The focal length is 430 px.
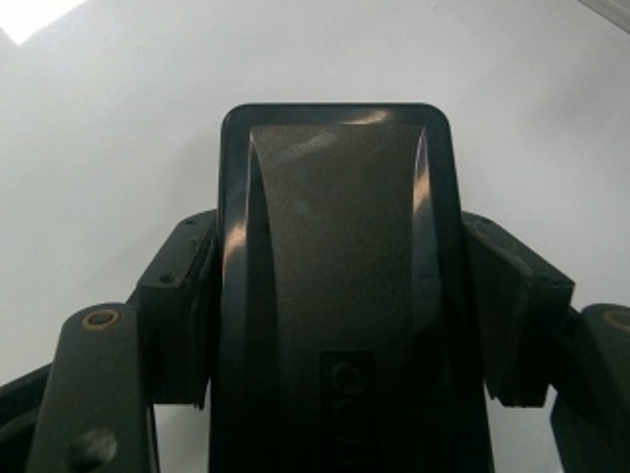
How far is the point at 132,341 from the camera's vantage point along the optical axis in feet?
0.200

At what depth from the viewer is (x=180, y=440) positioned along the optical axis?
0.094 m

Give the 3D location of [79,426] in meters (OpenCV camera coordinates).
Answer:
(-0.027, 0.022, 0.047)

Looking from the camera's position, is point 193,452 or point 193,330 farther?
point 193,452

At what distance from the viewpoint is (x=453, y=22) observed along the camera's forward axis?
150 mm

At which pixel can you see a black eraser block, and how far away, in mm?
(333, 198), 82 mm

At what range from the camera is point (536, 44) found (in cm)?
14.8

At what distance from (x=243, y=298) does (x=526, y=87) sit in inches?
4.74

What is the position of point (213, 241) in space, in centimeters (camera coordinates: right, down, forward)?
(-2.1, 0.1, 8.7)

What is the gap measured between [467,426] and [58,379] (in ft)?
0.213

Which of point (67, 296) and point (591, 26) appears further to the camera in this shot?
point (591, 26)

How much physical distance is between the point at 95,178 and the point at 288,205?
78 millimetres

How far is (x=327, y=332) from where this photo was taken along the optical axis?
2.98 inches

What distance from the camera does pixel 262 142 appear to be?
0.273 ft

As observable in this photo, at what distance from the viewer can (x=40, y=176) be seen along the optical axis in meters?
0.126

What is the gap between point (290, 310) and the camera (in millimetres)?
76

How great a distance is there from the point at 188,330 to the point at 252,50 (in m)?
0.108

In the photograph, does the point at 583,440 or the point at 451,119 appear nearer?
the point at 583,440
